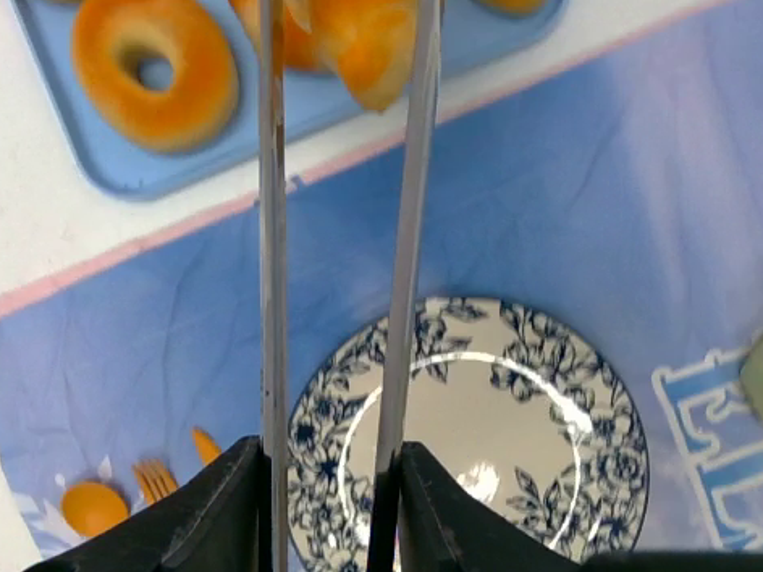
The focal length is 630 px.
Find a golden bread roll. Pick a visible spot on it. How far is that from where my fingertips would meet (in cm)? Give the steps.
Where the fingertips would meet: at (333, 450), depth ≈ 14.9 cm
Golden bread roll: at (128, 25), depth ≈ 33.9 cm
Forward = object depth - fingertip depth = 33.9 - 14.9 = 19.0 cm
Right of the fingertips ≈ -11.8 cm
Down from the fingertips ≈ -20.8 cm
Total distance = √(forward² + right² + down²) = √(19.0² + (-11.8)² + (-20.8)²) = 30.5 cm
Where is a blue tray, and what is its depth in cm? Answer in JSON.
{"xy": [125, 170], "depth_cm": 38.2}
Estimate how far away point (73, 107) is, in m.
0.38
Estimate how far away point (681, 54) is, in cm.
36.2
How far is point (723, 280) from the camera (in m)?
0.37
